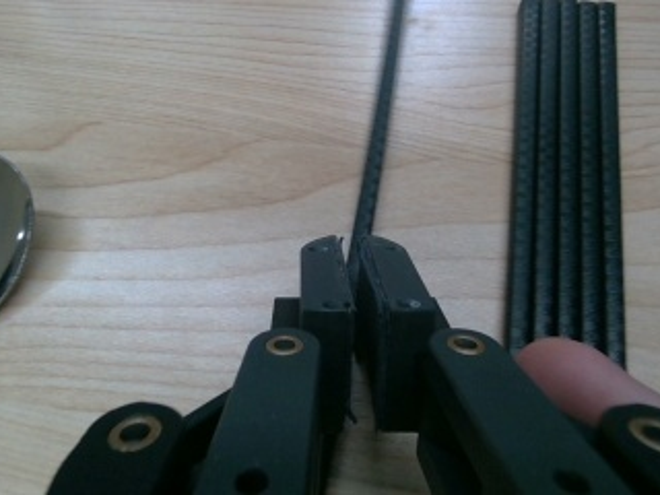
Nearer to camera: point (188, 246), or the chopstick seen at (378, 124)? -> point (188, 246)
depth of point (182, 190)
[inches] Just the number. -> 5.2
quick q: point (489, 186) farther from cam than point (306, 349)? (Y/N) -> Y
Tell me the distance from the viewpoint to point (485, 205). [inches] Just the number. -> 5.1
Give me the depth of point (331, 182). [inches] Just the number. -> 5.2
